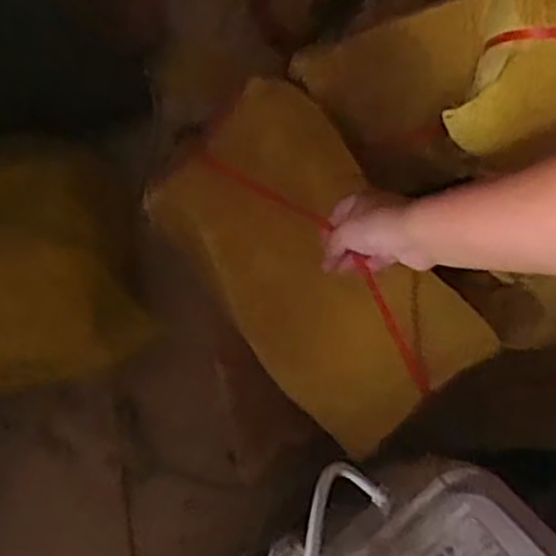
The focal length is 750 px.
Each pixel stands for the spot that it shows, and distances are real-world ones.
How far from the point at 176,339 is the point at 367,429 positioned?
502 mm

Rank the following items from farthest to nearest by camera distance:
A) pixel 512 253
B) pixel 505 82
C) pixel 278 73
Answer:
pixel 278 73 → pixel 505 82 → pixel 512 253

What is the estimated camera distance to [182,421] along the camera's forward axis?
1.211 metres

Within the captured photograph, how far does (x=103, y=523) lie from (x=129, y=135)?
65.3 centimetres

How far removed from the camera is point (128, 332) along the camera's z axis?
1.183 metres

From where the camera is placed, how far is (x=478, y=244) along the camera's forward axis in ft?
1.664

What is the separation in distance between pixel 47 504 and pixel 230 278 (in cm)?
68.9

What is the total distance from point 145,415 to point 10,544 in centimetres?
28.9

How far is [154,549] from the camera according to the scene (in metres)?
1.217

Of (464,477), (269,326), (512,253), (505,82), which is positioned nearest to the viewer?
(464,477)

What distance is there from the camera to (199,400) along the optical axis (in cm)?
119.7

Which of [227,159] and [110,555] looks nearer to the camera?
[227,159]

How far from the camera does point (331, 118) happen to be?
2.663ft

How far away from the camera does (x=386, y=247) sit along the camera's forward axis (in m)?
0.587

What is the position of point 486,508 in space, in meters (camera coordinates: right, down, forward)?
(0.107, 0.118, 0.383)

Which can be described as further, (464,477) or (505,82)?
(505,82)

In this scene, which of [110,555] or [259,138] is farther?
[110,555]

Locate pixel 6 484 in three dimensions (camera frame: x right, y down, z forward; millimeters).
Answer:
(-435, 332, 1223)

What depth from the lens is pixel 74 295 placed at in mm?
1151

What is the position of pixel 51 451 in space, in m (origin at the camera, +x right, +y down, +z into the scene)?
(-0.369, 0.283, 1.238)

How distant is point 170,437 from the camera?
1.220 metres

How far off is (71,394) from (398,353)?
0.685m

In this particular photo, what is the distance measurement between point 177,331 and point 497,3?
2.338ft
